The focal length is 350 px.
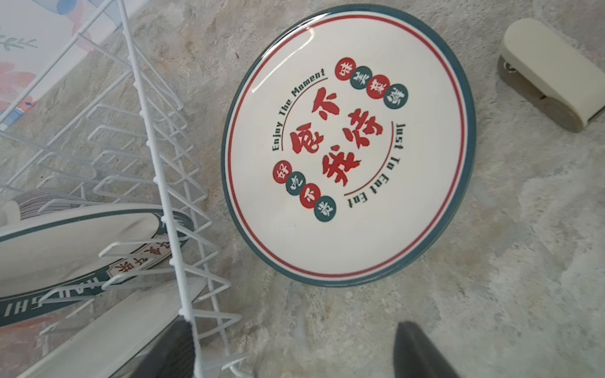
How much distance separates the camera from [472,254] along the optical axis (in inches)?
9.20

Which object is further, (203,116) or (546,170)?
(203,116)

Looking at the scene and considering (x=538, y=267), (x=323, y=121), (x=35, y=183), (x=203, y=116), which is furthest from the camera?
(x=35, y=183)

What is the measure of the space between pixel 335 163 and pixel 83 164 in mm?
344

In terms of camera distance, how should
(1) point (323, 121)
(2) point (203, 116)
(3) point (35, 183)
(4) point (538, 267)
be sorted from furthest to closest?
(3) point (35, 183)
(2) point (203, 116)
(1) point (323, 121)
(4) point (538, 267)

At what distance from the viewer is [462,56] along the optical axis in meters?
0.249

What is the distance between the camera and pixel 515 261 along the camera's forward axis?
8.75 inches

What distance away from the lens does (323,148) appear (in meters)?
0.277

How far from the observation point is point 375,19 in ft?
0.838

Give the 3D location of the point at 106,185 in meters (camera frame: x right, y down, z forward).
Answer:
(-0.237, -0.007, 0.422)

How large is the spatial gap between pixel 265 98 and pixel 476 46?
0.169m

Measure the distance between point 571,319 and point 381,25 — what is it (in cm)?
20.7

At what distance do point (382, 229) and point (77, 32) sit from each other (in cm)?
51.1

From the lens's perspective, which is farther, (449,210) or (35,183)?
(35,183)

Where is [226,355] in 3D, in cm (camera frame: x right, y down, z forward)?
(-6.3, 12.5, 30.7)

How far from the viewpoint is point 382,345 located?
0.253 m

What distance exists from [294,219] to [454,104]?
0.138m

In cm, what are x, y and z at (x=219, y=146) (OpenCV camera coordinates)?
(-8.4, -4.1, 34.6)

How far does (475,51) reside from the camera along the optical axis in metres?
0.245

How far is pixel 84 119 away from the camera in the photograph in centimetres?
47.1

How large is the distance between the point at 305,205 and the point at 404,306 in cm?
9.4

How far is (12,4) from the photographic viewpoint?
0.428 m

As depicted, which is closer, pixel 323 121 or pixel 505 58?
pixel 505 58
